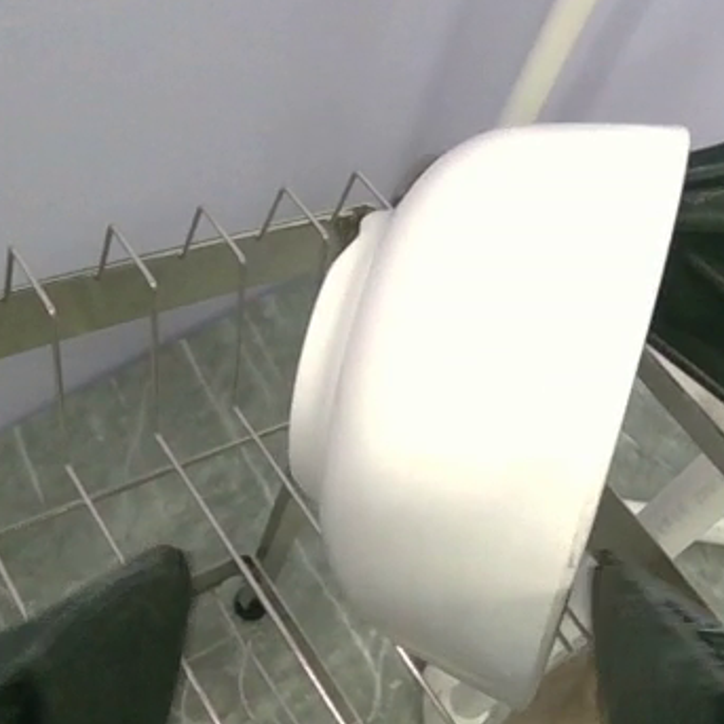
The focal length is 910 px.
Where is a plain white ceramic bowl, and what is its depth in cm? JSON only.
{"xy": [484, 332], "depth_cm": 12.8}
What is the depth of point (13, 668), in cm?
9.2
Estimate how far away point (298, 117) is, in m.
0.66
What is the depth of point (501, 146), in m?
0.14
